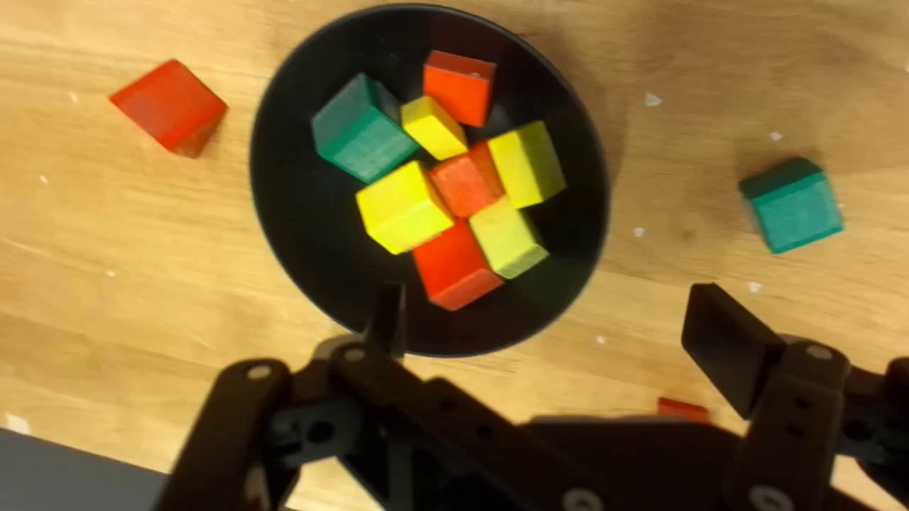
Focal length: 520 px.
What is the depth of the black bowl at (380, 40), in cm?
23.9
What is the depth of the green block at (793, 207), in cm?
25.1
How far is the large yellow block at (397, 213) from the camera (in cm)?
28.6
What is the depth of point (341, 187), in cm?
31.0
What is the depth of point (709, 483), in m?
0.081
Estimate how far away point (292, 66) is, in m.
0.226
